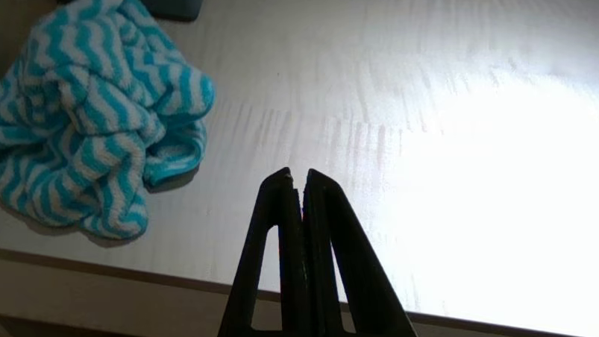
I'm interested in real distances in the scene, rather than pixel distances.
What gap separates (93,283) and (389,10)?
0.48 m

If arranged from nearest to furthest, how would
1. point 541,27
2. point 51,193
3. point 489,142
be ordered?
1. point 51,193
2. point 489,142
3. point 541,27

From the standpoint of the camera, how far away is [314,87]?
0.53 metres

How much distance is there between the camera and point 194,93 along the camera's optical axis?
1.248ft

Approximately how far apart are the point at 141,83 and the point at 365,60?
28.2 cm

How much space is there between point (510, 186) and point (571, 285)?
4.16 inches

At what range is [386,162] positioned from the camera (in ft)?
1.58

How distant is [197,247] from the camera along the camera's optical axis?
0.39 m

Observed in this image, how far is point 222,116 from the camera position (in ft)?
1.57

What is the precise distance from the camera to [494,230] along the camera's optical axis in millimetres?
456

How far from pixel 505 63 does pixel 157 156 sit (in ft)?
1.41

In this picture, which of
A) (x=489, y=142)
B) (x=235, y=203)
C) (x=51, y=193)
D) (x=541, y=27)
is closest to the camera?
(x=51, y=193)

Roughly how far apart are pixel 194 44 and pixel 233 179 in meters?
0.19

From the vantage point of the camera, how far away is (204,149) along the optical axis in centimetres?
42.9

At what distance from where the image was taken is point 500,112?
55.4 cm

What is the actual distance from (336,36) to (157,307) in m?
0.37

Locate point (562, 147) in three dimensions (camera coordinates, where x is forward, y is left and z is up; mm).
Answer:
(539, -275, 20)

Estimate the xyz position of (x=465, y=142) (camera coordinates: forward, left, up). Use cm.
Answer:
(51.7, -16.8, 2.6)

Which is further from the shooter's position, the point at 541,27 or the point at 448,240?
the point at 541,27

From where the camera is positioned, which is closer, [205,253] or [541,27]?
[205,253]

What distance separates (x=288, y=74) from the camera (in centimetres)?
53.2

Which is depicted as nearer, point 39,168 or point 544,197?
point 39,168

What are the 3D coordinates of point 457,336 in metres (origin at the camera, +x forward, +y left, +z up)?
(0.416, -0.134, -0.144)
